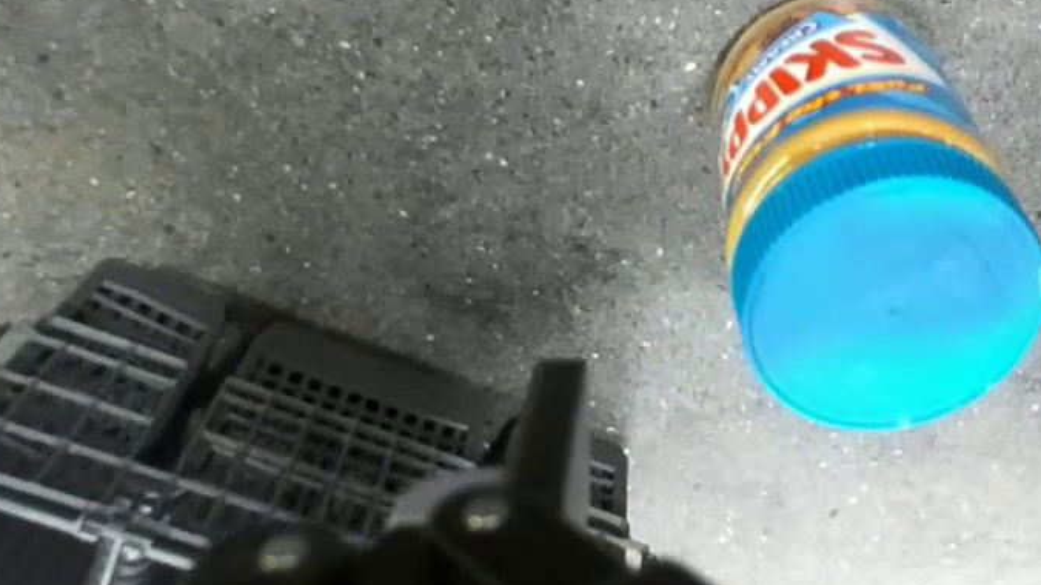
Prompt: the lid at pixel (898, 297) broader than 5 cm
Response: Yes.

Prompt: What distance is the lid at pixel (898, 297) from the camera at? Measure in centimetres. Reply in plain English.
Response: The camera is 25.4 cm from the lid at pixel (898, 297).

